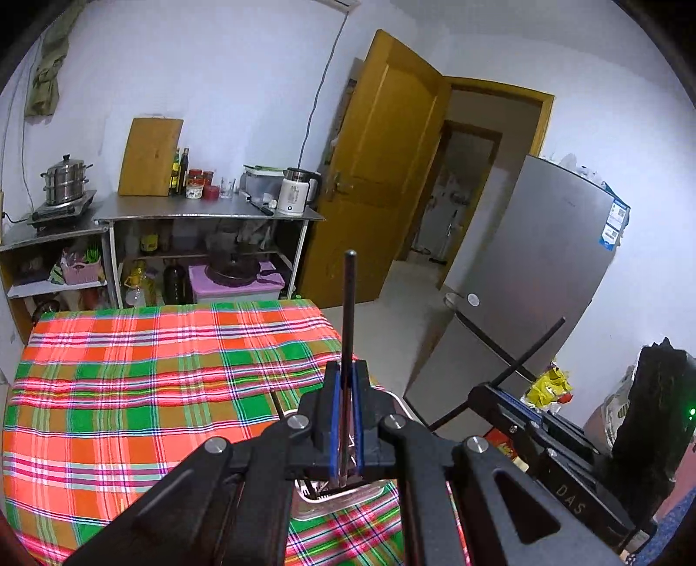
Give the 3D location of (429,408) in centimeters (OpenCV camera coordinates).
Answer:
(44.5, 56.4, 126.4)

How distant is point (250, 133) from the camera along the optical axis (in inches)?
50.31

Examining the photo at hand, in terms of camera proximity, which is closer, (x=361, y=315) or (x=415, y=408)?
(x=415, y=408)

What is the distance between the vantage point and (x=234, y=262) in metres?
1.365

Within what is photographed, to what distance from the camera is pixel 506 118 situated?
196.9cm

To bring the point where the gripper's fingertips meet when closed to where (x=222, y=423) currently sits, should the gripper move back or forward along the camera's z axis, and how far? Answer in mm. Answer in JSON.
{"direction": "forward", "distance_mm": 207}

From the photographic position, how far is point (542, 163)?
0.709m

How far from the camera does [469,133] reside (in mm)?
2479

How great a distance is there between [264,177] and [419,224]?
255.4 centimetres

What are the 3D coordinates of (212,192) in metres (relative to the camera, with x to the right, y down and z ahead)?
(-0.707, -0.577, 1.237)

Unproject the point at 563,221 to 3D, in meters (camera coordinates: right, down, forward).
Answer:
(0.792, -0.279, 0.691)

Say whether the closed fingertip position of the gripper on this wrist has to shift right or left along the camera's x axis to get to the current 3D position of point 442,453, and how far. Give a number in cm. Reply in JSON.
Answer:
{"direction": "right", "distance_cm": 2.9}

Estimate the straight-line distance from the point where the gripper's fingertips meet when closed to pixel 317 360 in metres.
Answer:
0.395

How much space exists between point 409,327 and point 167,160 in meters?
2.051

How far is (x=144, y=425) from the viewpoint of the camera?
0.274 m

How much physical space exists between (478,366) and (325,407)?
3.752 ft

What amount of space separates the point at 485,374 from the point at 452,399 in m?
0.228

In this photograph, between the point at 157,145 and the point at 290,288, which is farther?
the point at 290,288

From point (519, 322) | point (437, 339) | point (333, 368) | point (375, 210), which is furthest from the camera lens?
point (437, 339)

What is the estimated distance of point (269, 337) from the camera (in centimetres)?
54.1

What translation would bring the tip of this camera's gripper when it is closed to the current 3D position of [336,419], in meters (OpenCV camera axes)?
(-0.002, 0.004, -0.049)

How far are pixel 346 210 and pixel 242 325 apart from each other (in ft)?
3.970

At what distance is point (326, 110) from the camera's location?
143.0 cm

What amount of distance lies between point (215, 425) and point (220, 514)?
35.0 centimetres

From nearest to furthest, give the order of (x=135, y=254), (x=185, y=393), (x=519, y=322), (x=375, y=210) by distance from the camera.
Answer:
1. (x=185, y=393)
2. (x=519, y=322)
3. (x=135, y=254)
4. (x=375, y=210)

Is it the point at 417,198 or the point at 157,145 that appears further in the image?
the point at 417,198

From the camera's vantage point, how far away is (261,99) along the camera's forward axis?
1181 millimetres
